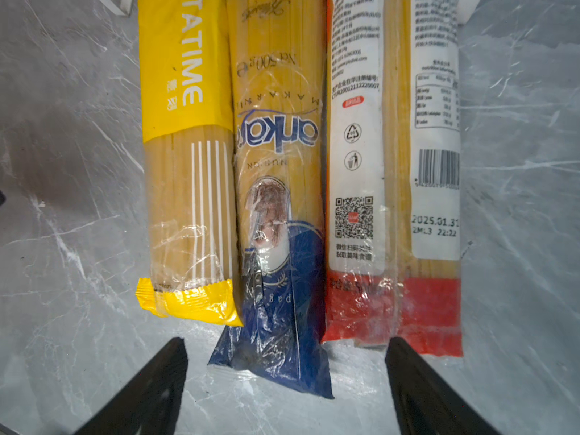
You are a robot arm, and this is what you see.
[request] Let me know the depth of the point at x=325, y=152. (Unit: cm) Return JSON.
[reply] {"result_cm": 18}
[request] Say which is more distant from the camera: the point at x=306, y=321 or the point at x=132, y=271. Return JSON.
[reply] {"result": "point at x=132, y=271"}
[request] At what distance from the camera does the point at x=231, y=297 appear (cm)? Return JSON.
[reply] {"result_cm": 16}
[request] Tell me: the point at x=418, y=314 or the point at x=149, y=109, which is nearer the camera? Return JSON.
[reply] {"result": "point at x=418, y=314"}
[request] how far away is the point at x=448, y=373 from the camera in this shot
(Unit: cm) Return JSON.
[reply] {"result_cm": 16}
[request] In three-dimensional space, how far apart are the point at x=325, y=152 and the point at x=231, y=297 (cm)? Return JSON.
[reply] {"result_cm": 11}
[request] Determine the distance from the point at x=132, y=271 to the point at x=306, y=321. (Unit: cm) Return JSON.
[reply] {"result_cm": 16}
